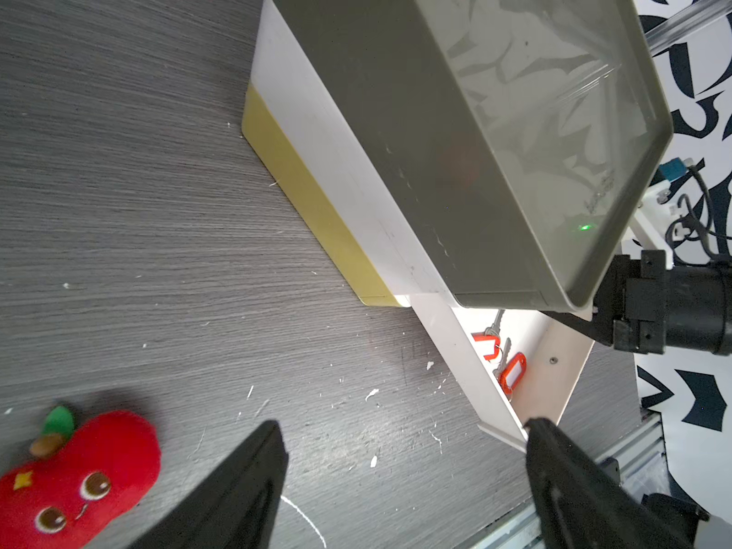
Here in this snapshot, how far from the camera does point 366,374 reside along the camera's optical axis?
315 mm

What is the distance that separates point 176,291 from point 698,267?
0.379m

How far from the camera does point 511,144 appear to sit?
0.405 feet

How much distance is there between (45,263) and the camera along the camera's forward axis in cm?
22.4

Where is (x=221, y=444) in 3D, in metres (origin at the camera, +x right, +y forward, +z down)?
(-0.110, 0.258, 0.124)

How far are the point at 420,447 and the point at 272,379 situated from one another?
17.9 cm

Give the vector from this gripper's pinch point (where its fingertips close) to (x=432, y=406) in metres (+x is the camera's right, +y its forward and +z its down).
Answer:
(0.067, 0.252, 0.093)

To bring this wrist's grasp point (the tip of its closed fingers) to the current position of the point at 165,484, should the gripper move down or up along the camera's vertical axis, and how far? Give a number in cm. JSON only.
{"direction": "down", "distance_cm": 9.3}

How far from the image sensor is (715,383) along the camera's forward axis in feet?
1.704

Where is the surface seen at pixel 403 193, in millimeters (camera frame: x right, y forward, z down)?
(21, 161, -41)

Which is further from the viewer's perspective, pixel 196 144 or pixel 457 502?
pixel 457 502

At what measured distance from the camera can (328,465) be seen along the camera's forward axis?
29.3cm

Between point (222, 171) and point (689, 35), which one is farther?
point (689, 35)

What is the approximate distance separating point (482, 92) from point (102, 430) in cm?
27.3

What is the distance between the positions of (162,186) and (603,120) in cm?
30.9

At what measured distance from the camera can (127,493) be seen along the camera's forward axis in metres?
0.206

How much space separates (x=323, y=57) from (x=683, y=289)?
0.848ft

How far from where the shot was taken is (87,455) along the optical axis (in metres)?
0.200

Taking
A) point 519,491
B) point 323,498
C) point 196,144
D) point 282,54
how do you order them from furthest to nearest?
point 519,491
point 323,498
point 196,144
point 282,54

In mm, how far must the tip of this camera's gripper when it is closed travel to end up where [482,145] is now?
100

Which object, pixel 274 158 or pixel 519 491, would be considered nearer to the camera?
pixel 274 158

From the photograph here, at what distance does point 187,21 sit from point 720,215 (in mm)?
856

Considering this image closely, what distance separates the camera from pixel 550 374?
30.2cm

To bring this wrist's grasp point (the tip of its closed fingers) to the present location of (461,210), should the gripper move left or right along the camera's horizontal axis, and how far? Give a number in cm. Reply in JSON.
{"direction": "right", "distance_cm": 3.4}

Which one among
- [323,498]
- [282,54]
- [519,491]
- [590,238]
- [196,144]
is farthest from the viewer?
[519,491]

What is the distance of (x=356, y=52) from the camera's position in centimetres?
12.8

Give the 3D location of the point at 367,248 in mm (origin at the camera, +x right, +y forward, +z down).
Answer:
(3, 233, -19)
